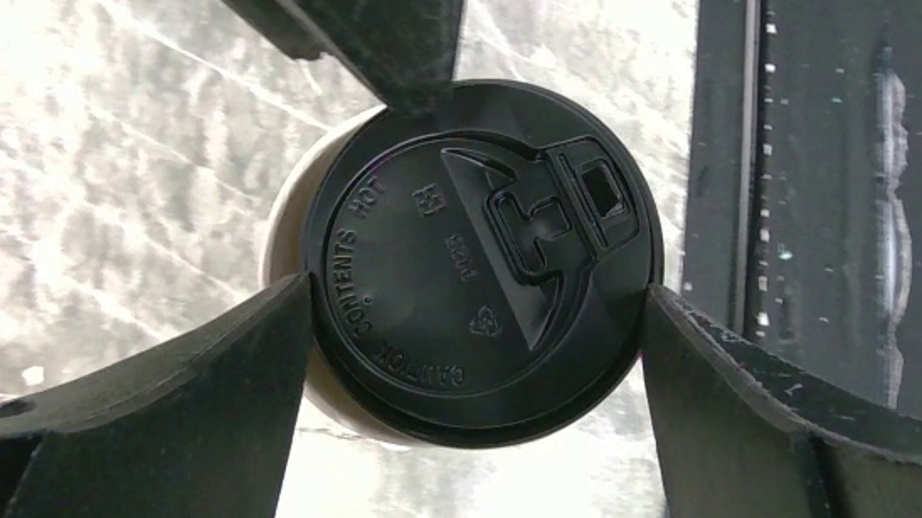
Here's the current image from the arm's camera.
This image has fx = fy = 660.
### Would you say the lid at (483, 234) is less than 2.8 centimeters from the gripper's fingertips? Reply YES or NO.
YES

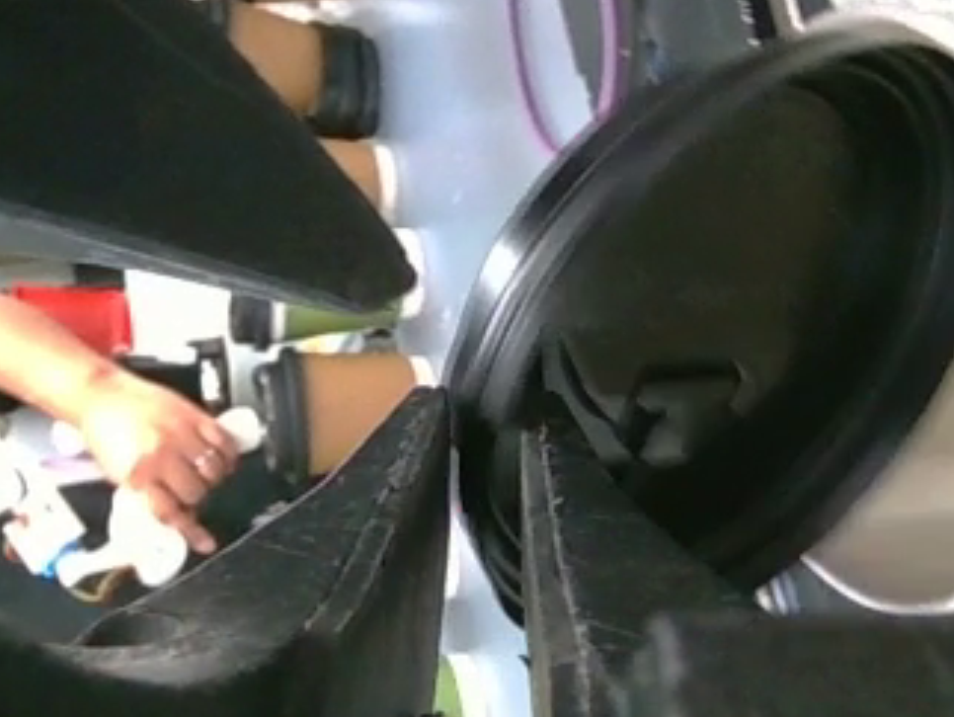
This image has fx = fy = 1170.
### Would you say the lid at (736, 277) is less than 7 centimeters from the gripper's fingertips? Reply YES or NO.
YES

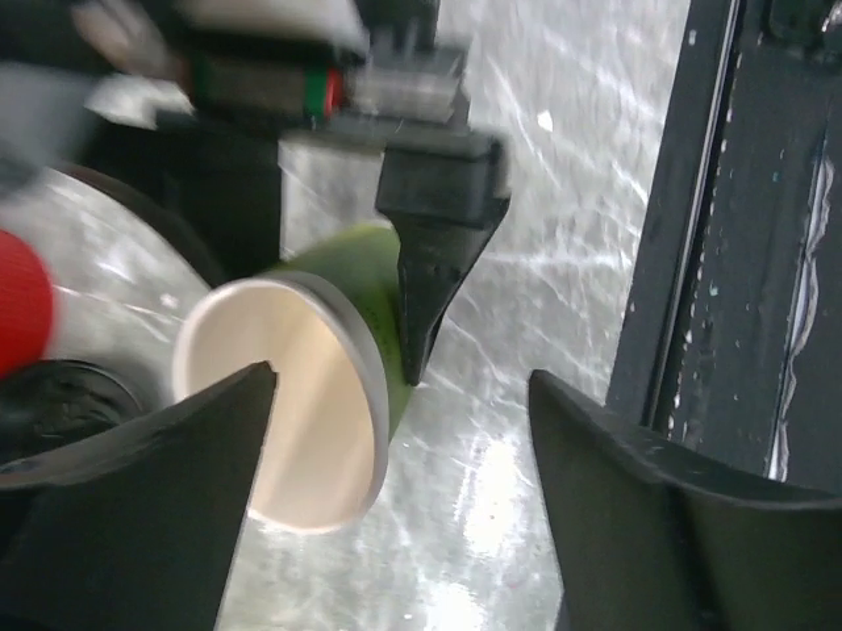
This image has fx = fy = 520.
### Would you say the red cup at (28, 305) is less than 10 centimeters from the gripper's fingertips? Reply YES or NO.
NO

